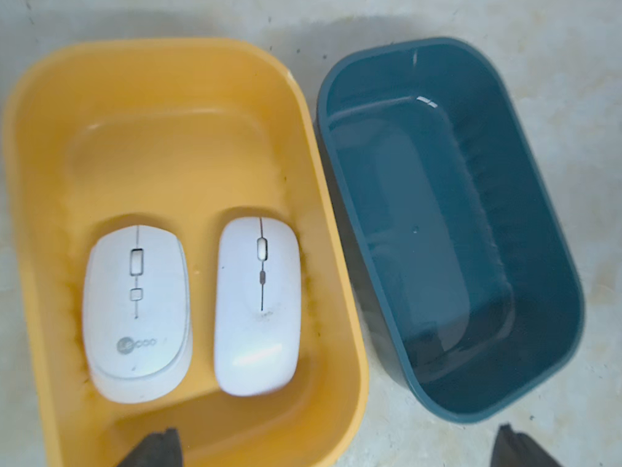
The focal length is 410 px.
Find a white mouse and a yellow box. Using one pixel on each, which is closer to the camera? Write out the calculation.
White mouse: pixel (136, 320), depth: about 23.5 cm
Yellow box: pixel (161, 133), depth: about 28.3 cm
Compare the depths: 23.5 < 28.3
Closer to the camera: white mouse
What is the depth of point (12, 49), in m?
0.264
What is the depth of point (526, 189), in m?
0.313
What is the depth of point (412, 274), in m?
0.329
